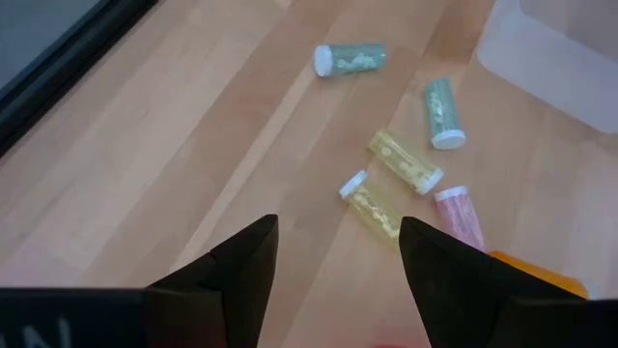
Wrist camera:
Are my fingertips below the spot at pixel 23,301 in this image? no
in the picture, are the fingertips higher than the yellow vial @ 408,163 no
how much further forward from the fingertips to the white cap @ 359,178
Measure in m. 0.126
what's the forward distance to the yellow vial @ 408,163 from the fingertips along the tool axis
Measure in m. 0.147
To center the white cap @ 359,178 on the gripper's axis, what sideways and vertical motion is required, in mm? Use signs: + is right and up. [25, -26]
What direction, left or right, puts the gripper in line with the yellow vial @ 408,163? right
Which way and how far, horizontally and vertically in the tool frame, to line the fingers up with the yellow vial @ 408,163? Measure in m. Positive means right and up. [0.068, -0.021]
